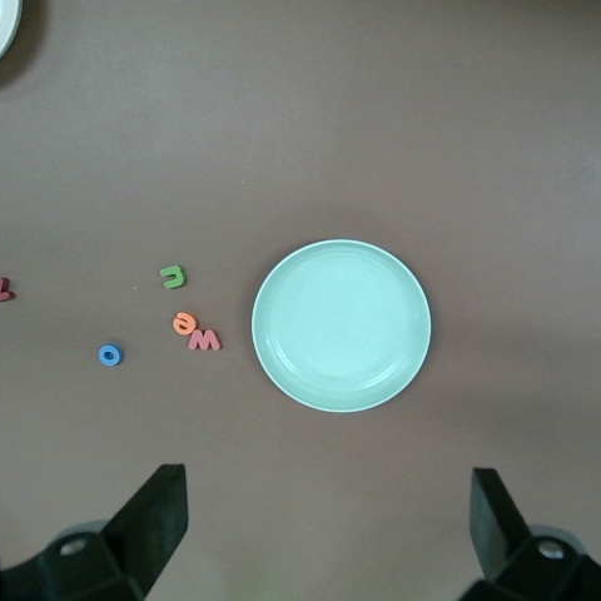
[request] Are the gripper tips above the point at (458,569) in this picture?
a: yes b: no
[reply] a
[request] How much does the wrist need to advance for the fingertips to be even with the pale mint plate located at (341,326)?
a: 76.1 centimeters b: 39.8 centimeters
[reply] b
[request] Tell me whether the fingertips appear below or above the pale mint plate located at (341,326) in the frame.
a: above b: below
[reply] b
